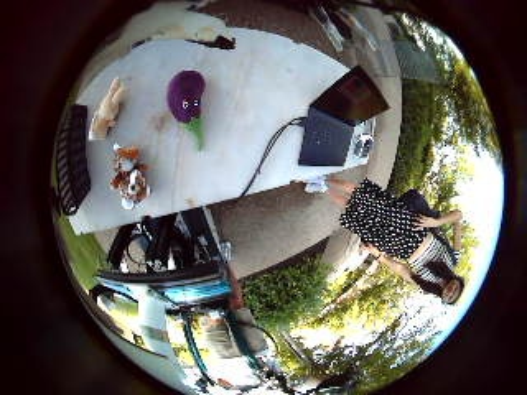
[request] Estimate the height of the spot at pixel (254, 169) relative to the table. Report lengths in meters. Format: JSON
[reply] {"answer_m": 0.000}
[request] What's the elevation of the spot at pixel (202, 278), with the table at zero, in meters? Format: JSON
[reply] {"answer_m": 0.218}
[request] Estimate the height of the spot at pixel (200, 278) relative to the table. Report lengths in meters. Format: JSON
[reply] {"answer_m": 0.217}
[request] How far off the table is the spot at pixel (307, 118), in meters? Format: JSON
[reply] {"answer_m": 0.016}
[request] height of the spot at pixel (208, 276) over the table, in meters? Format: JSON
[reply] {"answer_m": 0.218}
